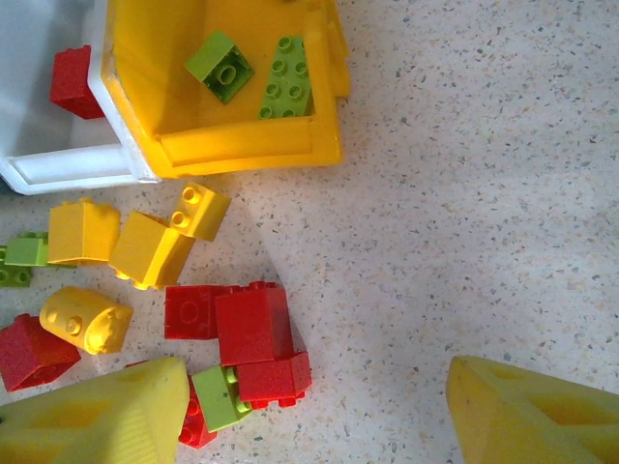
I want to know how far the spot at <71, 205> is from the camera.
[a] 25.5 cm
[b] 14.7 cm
a
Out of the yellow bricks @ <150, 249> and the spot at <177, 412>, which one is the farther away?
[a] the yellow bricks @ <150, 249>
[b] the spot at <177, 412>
a
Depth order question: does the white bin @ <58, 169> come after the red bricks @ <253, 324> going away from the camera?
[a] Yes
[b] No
a
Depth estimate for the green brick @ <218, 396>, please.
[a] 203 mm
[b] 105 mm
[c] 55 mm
a
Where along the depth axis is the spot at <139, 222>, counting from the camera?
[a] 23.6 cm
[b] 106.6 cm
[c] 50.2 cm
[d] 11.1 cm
a
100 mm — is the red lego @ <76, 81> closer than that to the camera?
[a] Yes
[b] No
b
